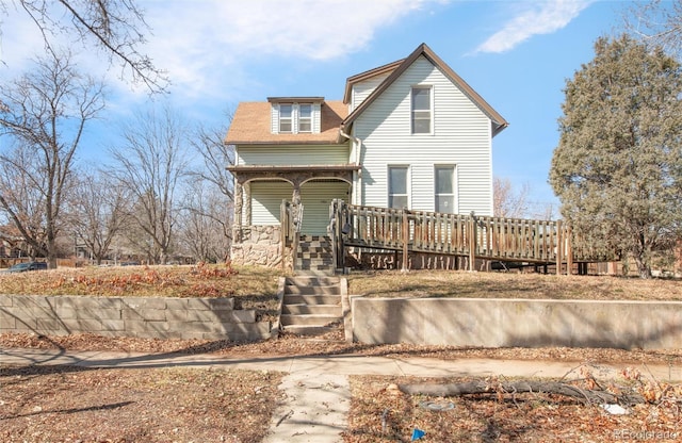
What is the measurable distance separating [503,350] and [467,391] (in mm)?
2620

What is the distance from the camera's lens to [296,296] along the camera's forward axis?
28.7ft

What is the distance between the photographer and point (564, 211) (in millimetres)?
14914

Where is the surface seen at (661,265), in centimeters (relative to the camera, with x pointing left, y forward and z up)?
(-972, 1304, -134)

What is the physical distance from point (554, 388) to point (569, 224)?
8.68 metres

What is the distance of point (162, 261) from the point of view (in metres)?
27.7

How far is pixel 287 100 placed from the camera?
18328mm

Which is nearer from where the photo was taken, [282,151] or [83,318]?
[83,318]

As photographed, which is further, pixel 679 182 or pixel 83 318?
pixel 679 182

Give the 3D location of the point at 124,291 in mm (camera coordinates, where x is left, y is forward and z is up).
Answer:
(4074, 8070, -1311)

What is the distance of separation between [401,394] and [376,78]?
1471 cm

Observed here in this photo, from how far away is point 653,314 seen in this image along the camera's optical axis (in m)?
6.98

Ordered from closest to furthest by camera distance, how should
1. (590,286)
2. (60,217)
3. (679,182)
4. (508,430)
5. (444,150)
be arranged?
(508,430) < (590,286) < (679,182) < (444,150) < (60,217)

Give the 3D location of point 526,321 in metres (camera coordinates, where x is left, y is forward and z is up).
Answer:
(-3.05, 7.04, -1.63)

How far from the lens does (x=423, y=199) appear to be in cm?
1541

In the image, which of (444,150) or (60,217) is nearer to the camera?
(444,150)

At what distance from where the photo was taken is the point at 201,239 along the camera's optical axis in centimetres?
3734

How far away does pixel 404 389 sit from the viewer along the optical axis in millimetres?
4617

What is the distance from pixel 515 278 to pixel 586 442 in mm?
6984

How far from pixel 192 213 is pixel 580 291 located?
3391 centimetres

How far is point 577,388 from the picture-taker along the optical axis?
4.48 meters

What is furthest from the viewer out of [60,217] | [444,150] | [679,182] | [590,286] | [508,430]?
[60,217]

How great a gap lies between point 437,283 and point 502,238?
12.4 feet
